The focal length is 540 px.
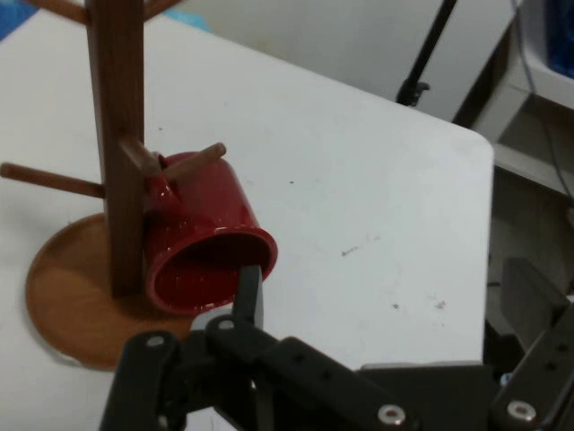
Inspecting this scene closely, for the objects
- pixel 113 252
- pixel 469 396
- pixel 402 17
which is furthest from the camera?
pixel 402 17

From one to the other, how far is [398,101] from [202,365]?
0.808m

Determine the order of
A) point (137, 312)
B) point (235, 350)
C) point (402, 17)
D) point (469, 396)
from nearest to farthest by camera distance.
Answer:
point (469, 396) → point (235, 350) → point (137, 312) → point (402, 17)

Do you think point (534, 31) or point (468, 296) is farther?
point (534, 31)

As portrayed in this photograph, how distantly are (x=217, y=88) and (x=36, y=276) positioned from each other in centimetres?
32.1

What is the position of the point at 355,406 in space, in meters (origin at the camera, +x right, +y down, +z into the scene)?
(0.012, 0.035, 0.099)

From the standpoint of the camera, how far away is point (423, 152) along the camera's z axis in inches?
26.37

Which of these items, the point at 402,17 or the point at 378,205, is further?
the point at 402,17

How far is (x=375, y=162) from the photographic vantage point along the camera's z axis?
0.639 m

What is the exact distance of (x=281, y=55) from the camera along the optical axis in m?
1.156

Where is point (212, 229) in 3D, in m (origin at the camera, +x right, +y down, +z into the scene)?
(-0.050, 0.010, 0.361)

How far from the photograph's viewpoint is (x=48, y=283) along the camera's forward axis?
43.8 cm

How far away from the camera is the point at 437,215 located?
606 mm

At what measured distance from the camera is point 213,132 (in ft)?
2.002

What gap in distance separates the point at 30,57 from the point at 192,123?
19.7cm

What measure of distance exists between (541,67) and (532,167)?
273 mm

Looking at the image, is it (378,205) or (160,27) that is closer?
(378,205)

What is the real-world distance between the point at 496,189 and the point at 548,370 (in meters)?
1.473

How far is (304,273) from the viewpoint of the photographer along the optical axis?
20.43 inches

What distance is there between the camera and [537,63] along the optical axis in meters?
1.036

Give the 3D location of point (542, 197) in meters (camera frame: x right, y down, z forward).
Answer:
(0.698, -0.048, 1.501)

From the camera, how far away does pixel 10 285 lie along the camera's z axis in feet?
1.474

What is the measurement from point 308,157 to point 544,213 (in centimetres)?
107.5
